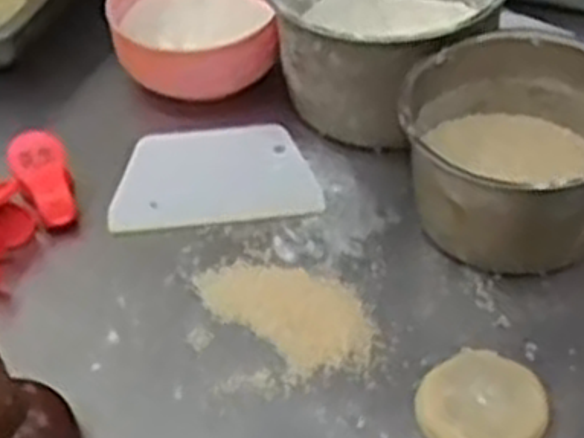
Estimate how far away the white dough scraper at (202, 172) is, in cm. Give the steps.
Opposite edges: (106, 211), (322, 190)
True size ≈ 13.2 cm
Size in the image = √((322 − 106)² + (211 − 190)²) = 217 px
Focal length ≈ 1090 px
Depth = focal length × true size ÷ size in the image = 1090 × 13.2 ÷ 217 = 66.3 cm
